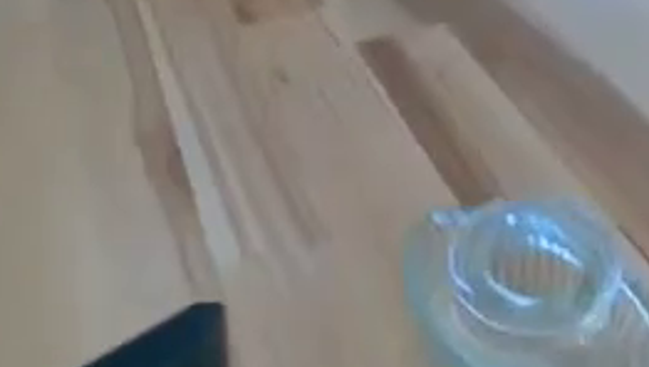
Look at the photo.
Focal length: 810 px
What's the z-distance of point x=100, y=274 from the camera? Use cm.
About 27.9cm.
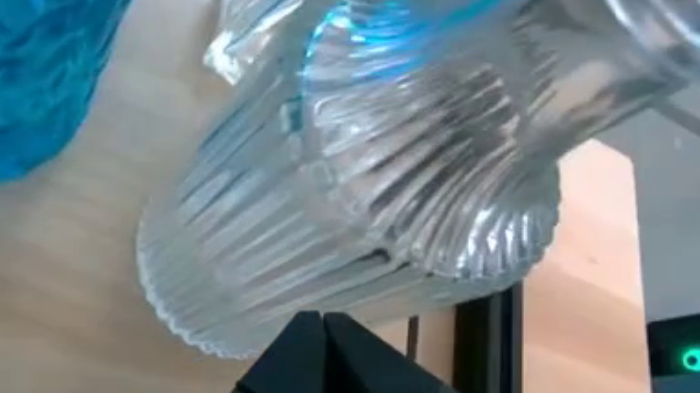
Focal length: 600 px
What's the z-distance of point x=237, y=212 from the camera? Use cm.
About 12.3cm.
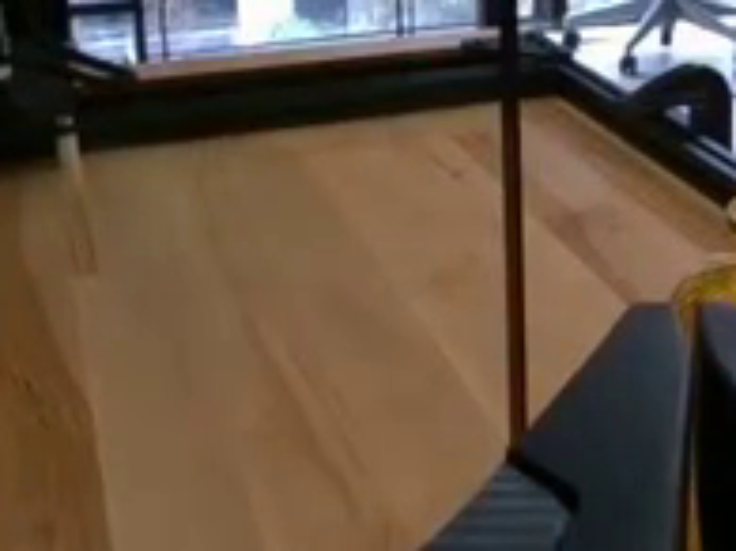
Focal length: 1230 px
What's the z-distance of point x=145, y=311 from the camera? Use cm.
About 56.0cm.
